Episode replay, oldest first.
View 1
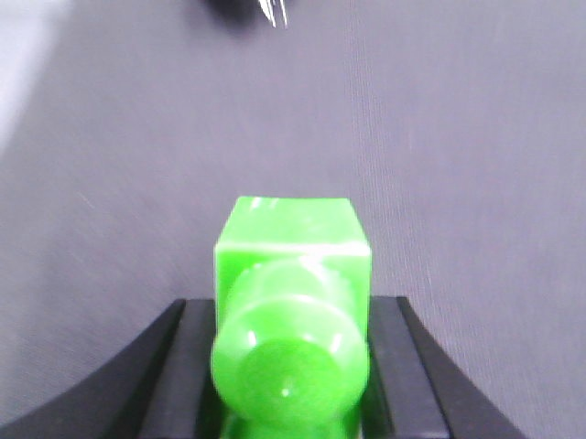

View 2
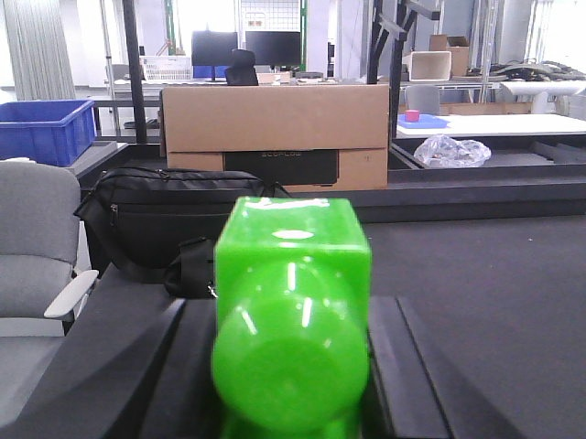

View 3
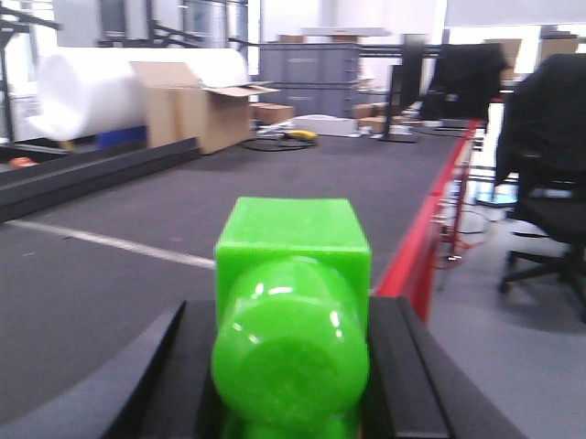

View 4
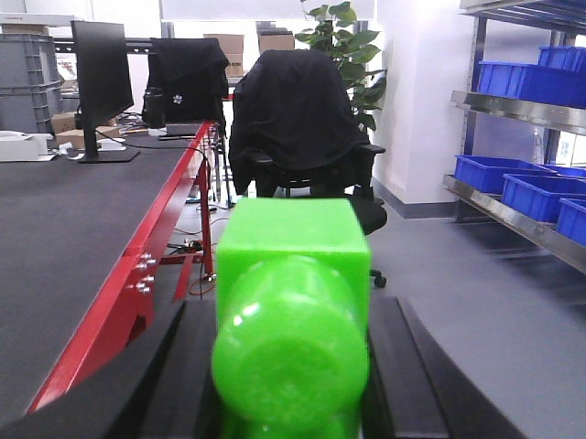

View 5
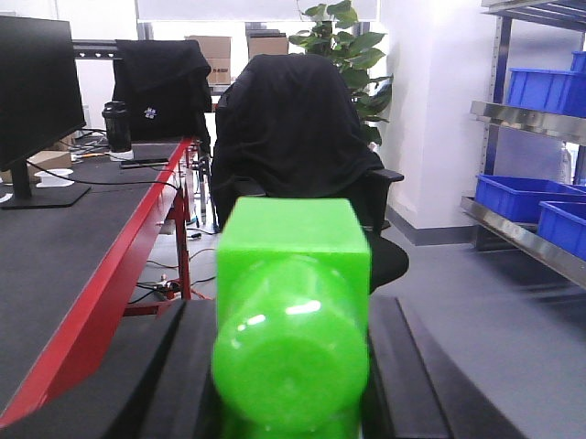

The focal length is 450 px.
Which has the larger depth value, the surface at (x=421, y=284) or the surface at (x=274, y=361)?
the surface at (x=421, y=284)
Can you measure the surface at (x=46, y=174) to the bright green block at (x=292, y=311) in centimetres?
150.9 centimetres
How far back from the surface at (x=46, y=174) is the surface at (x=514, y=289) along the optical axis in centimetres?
74.9 centimetres
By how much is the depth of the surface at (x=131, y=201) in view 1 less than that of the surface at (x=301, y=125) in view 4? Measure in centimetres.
194.2 centimetres
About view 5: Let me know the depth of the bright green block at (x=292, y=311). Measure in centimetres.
7.7 centimetres
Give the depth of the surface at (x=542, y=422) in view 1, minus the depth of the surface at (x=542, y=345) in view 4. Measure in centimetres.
-157.5 centimetres
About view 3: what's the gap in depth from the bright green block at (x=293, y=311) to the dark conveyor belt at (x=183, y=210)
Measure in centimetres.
104.0 centimetres
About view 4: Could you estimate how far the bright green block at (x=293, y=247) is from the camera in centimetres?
9.2 centimetres
